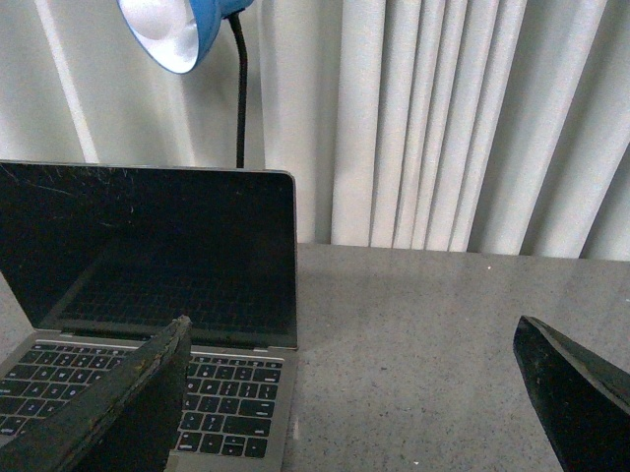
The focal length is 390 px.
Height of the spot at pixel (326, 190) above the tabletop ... 8 centimetres.
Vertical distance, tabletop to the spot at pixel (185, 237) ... 15 centimetres.
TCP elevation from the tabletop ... 26 centimetres.
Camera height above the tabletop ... 33 centimetres.
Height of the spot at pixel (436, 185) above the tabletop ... 11 centimetres.
